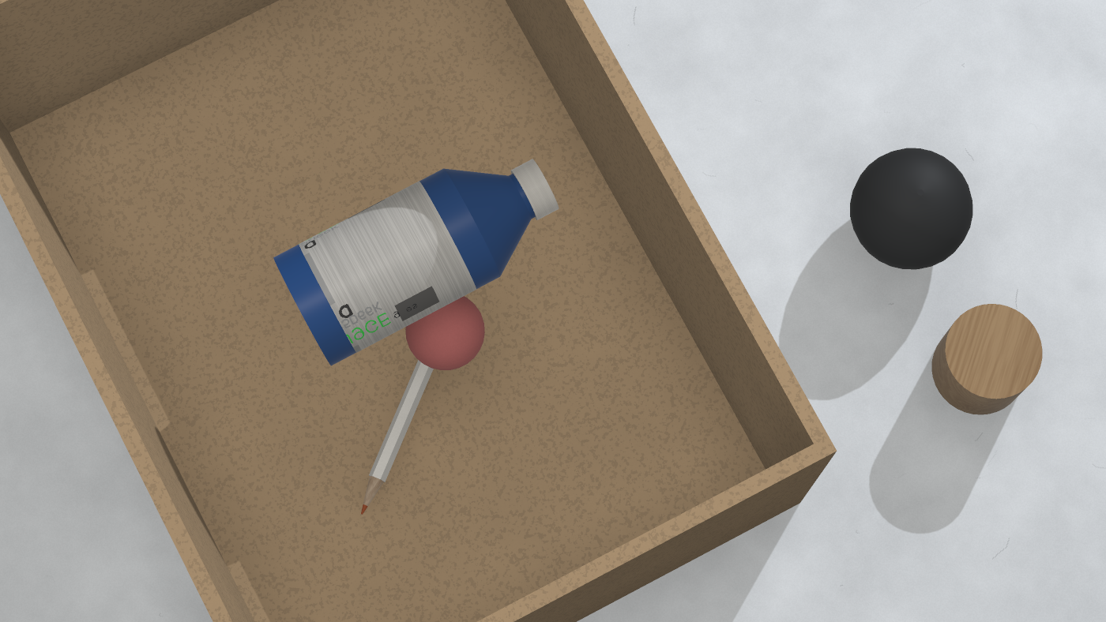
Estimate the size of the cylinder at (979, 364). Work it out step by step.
Physical size ≈ 6.3 cm
Opposite edges: (945, 399), (1026, 318)
Apparent size = √((1026 − 945)² + (399 − 318)²) = 115 px
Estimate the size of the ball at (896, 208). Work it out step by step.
Physical size ≈ 6.5 cm
Opposite edges: (850, 208), (972, 208)
Apparent size = 972 − 850 = 122 px
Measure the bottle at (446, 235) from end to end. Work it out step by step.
Physical size ≈ 14.6 cm
Opposite edges: (300, 312), (547, 183)
Apparent size = √((547 − 300)² + (312 − 183)²) = 279 px
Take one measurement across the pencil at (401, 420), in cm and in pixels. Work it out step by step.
Physical size ≈ 8.7 cm
Opposite edges: (362, 513), (425, 366)
Apparent size = √((425 − 362)² + (513 − 366)²) = 160 px
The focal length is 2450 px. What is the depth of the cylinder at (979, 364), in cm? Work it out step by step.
Distance = focal length × physical size / apparent size = 2450 × 6.3 / 115 = 134.2 cm
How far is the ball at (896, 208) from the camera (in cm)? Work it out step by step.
Distance = focal length × physical size / apparent size = 2450 × 6.5 / 122 = 130.5 cm
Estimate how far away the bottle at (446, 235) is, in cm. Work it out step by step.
Distance = focal length × physical size / apparent size = 2450 × 14.6 / 279 = 128.2 cm
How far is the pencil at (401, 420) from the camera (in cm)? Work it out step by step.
Distance = focal length × physical size / apparent size = 2450 × 8.7 / 160 = 133.2 cm
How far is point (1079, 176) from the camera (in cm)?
138.1
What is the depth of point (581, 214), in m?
1.372
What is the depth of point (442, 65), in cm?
139.1
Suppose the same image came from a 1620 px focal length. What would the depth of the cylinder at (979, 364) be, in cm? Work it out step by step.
Distance = focal length × physical size / apparent size = 1620 × 6.3 / 115 = 88.7 cm
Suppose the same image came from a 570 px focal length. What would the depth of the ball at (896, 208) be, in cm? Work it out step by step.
Distance = focal length × physical size / apparent size = 570 × 6.5 / 122 = 30.4 cm
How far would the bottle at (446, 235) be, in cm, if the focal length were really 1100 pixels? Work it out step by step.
Distance = focal length × physical size / apparent size = 1100 × 14.6 / 279 = 57.6 cm
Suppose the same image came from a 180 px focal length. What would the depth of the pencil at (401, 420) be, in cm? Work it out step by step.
Distance = focal length × physical size / apparent size = 180 × 8.7 / 160 = 9.8 cm
